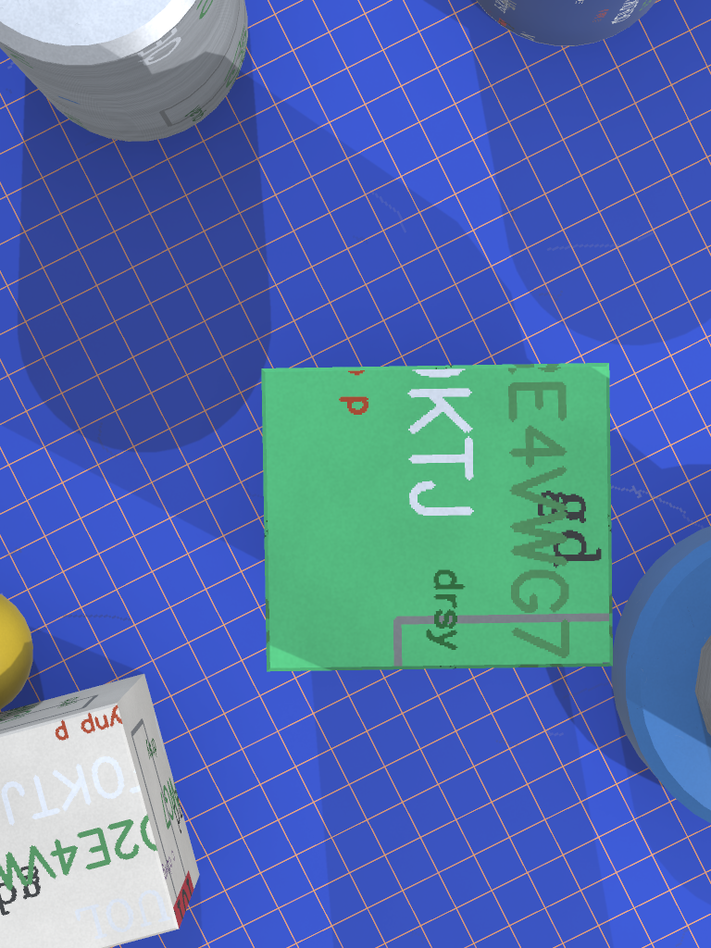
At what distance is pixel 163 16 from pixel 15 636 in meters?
0.198

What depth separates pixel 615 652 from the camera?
497mm

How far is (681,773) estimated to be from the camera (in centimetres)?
47.2

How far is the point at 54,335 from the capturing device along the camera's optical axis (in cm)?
50.5

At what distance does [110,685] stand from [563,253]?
20.8 cm

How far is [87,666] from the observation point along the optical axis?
0.508 metres

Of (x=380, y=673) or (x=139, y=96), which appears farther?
(x=380, y=673)

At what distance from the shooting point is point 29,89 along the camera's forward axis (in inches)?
19.82

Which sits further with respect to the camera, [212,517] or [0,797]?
[212,517]

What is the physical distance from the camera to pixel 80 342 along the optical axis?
19.89 inches

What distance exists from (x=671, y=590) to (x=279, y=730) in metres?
0.139

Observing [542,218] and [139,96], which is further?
[542,218]

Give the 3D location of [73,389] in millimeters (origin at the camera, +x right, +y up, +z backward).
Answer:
(-94, 28, -506)

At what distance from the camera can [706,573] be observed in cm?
47.1

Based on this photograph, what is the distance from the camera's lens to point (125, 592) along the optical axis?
50.7 cm

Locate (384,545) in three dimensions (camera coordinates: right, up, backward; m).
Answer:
(0.006, -0.015, -0.313)

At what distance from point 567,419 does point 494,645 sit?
0.161 ft

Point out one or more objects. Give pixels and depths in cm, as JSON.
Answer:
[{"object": "box", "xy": [437, 517], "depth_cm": 31.2}]
